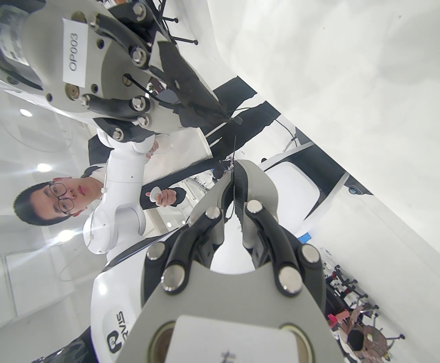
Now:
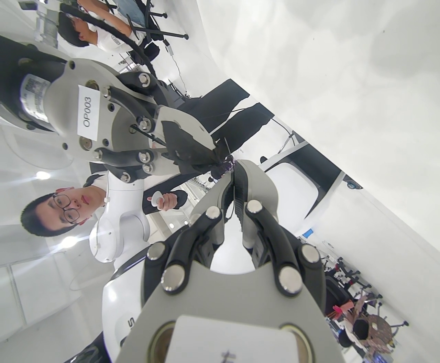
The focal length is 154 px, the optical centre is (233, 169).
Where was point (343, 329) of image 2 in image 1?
[338, 339]
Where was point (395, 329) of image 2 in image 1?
[390, 341]
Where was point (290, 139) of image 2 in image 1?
[292, 142]
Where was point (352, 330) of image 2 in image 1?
[346, 341]
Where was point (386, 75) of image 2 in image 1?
[400, 65]
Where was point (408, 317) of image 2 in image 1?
[404, 330]
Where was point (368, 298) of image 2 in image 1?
[364, 309]
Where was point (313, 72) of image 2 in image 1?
[322, 64]
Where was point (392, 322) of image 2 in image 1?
[388, 334]
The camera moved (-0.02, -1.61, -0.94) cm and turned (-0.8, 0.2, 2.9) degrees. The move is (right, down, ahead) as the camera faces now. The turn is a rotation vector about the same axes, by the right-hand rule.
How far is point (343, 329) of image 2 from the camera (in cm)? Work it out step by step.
Match in image 1: (338, 339)
Lens distortion: small
Corrected for the turn = (338, 339) rotated by (0.8, -0.2, -2.9) degrees = (344, 329)
Parallax in x = 344 − 343 = 1 px, too small to triangulate
Depth ≈ 304.9 cm
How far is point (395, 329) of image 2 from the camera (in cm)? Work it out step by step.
Match in image 1: (390, 341)
Lens distortion: too large to triangulate
Depth ≈ 276.7 cm
